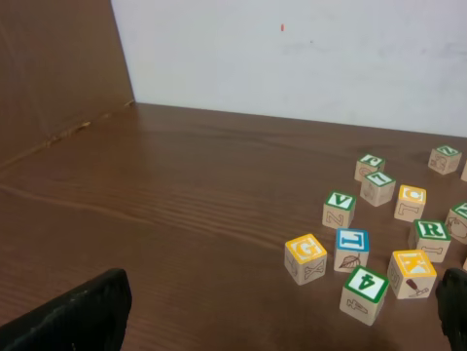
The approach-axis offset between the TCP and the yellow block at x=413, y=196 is 244 mm.
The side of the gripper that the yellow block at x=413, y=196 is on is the right.
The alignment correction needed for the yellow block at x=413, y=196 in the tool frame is 151 mm to the right and 108 mm down.
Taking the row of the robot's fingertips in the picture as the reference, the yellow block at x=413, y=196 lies above it.
